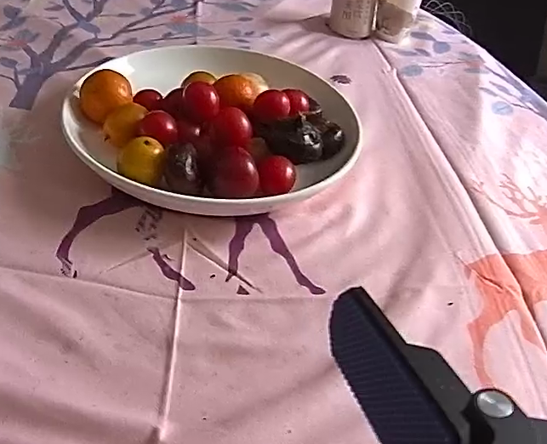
> Tell me the distance from the viewpoint to the surface at x=407, y=331. I need it in mm. Return JSON.
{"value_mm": 325}
> The surface at x=254, y=289: more than 200 millimetres from the lens or not? Return JSON.
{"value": true}
> What's the camera depth reading for the surface at x=200, y=311 in mm? Return JSON.
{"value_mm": 317}
> How much more distant than the surface at x=337, y=170 is the surface at x=431, y=95 in mm? Return JSON.
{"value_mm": 189}
> Seen from the camera, which is farther off, the surface at x=519, y=356 or the surface at x=487, y=61? Return JSON.
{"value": "surface at x=487, y=61"}
